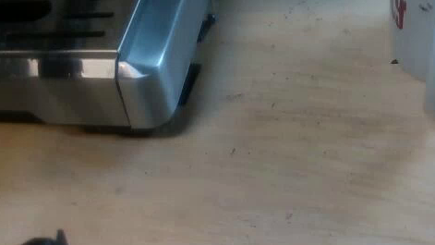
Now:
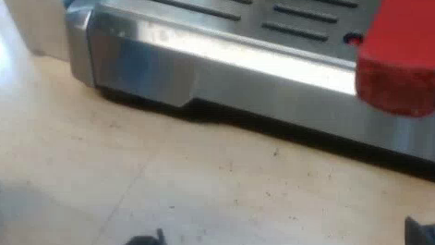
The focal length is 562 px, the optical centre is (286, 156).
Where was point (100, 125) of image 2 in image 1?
out of view
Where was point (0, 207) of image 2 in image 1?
out of view
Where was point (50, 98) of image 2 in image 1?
out of view
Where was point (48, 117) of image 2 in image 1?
out of view
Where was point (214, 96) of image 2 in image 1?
out of view
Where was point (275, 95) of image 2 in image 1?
out of view
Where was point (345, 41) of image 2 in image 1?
out of view
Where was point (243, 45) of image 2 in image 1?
out of view
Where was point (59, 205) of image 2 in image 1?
out of view
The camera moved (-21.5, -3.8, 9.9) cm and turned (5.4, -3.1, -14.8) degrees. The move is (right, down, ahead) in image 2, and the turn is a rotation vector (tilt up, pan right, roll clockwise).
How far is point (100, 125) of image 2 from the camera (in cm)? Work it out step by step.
In image 1: out of view, so can't triangulate
Depth by eye ≈ 33.3 cm
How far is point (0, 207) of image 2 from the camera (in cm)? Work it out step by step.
In image 1: out of view, so can't triangulate
Depth by eye ≈ 29.8 cm
